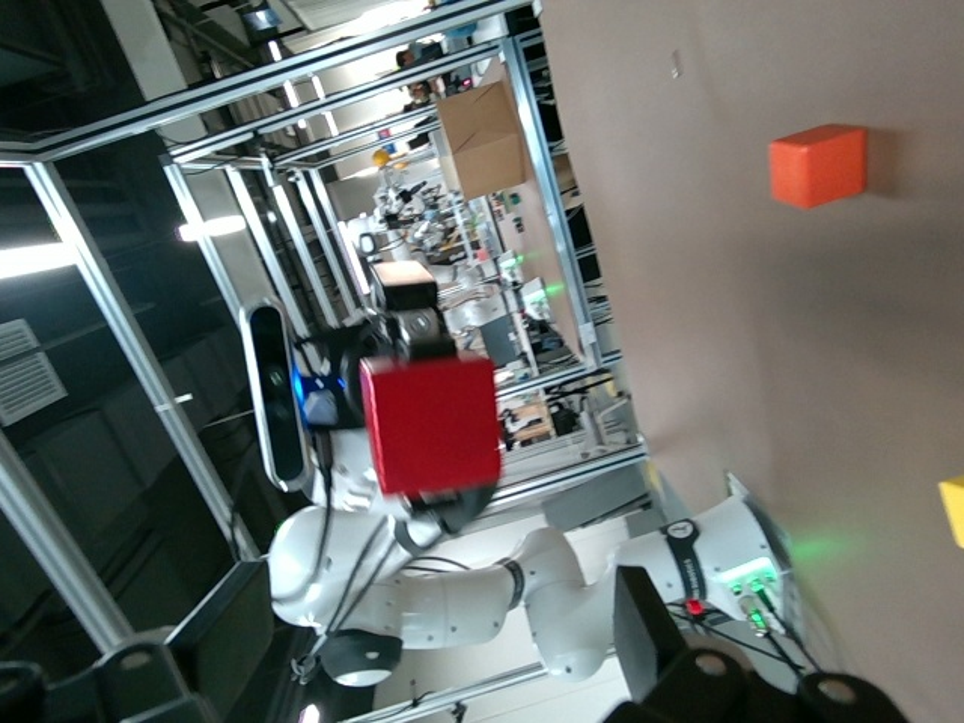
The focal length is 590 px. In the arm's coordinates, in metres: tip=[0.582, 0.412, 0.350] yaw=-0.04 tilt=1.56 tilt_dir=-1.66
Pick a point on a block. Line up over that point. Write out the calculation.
Block: pixel (431, 424)
Spot straight below the gripper: right of the image
Error right in the image ≈ -0.032 m
Error up in the image ≈ -0.073 m
Image right, in the arm's axes = (cos(yaw), sin(yaw)) = (cos(-0.04), sin(-0.04)) = (0.999, -0.040)
Image up, in the arm's axes = (-sin(yaw), cos(yaw)) = (0.040, 0.999)
Move = error right × image right + error up × image up = -0.032 × (0.999, -0.040) + (-0.073) × (0.040, 0.999) = (-0.035, -0.072) m
Target = tip + move = (0.582, 0.412) + (-0.035, -0.072) = (0.547, 0.340) m
Length of the move = √((-0.035)² + (-0.072)²) = 0.080 m
Lined up already (within 0.02 m)? 0.080 ≥ 0.02, so no
